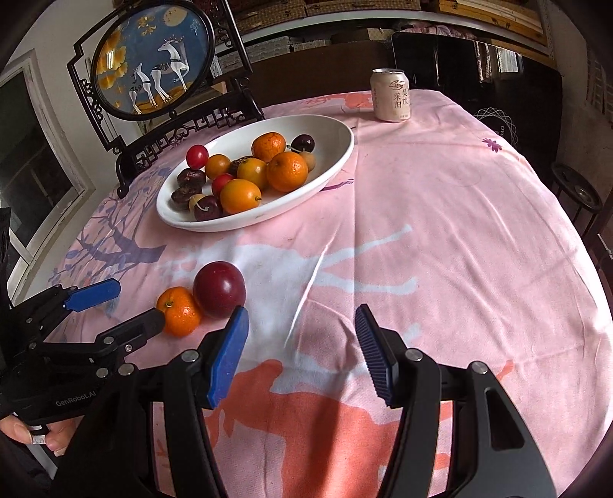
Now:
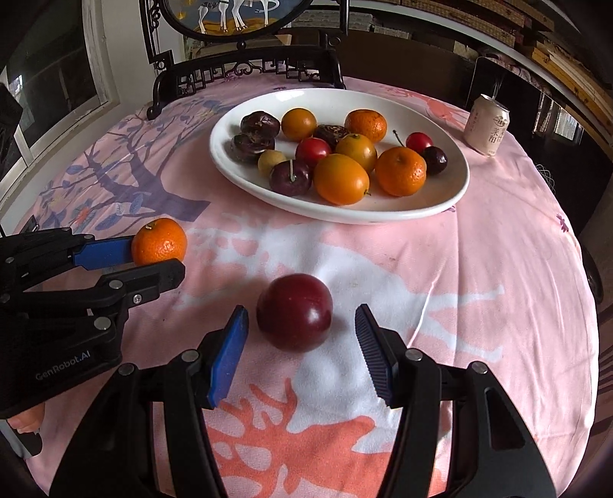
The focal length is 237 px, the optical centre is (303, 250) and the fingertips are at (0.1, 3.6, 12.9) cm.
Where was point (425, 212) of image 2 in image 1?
[299, 194]
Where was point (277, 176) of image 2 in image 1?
[197, 211]
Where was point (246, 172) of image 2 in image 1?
[184, 216]
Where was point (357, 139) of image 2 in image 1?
[246, 163]
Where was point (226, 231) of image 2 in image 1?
[177, 260]
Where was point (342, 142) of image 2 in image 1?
[238, 169]
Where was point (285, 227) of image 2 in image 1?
[213, 244]
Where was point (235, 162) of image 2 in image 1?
[177, 212]
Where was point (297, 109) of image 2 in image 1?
[213, 156]
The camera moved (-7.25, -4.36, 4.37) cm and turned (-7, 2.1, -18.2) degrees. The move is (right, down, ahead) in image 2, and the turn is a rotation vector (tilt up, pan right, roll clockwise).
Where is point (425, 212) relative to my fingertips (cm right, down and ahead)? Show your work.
Match in image 1: (299, 194)
Lens distortion: too large to triangulate
Depth ≈ 13.3 cm
Right of the camera ≈ 7.6 cm
Down from the camera ≈ -2.4 cm
Offset = (right, down, depth) - fingertips = (7.6, -2.4, 13.3) - (0.1, 3.6, 12.9) = (7.5, -6.0, 0.4) cm
Between the fingers? no
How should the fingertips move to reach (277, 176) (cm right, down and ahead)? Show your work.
Match in image 1: (197, 211)
Lens distortion: too large to triangulate
Depth ≈ 15.9 cm
Right of the camera ≈ -1.8 cm
Down from the camera ≈ -5.2 cm
Offset = (right, down, depth) - fingertips = (-1.8, -5.2, 15.9) - (0.1, 3.6, 12.9) = (-1.9, -8.8, 3.0) cm
Between the fingers? no
